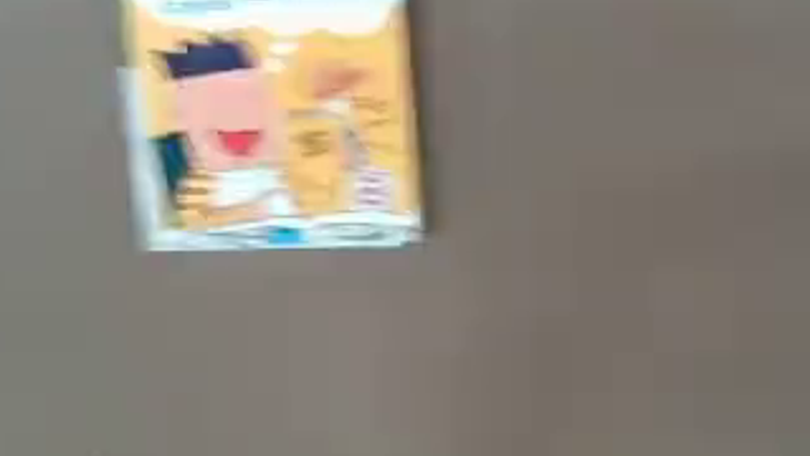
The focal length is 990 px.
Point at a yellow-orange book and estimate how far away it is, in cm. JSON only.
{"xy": [267, 64], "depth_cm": 62.7}
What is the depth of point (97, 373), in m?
0.71
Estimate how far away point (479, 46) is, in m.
0.65
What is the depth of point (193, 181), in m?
0.65
